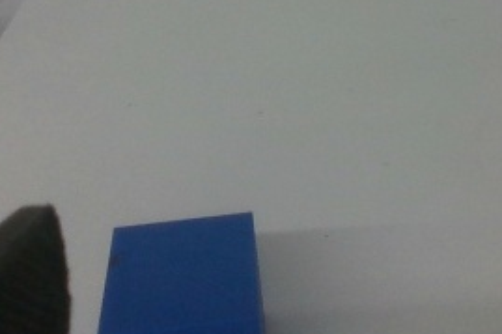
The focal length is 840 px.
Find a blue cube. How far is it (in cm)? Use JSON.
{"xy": [180, 314], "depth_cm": 27.2}
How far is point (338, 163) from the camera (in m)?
0.423
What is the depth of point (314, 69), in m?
0.508
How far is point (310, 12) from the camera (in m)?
0.581
